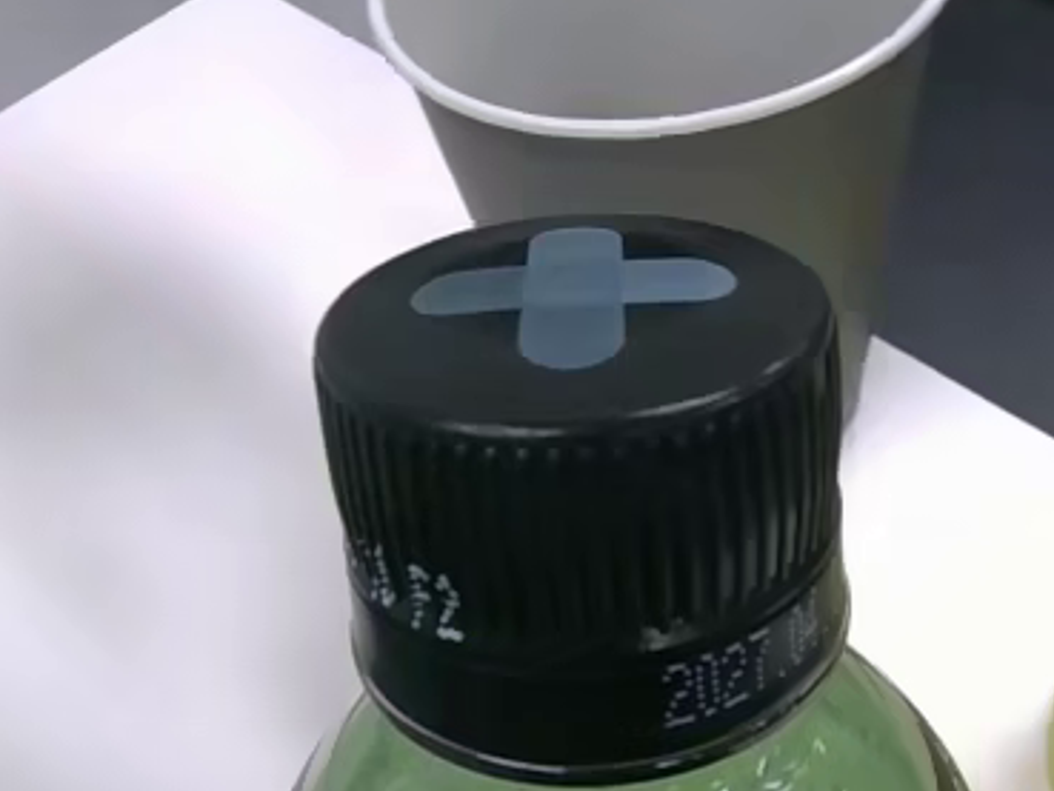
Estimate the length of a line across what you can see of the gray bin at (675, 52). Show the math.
Physical size ~ 19.4 cm
Edges: (370, 3), (909, 132)
Size in the image = sqrt((909 - 370)**2 + (132 - 3)**2) = 554 px
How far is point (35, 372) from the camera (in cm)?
64.0
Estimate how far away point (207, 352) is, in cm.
63.2
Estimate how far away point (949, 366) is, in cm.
149.2
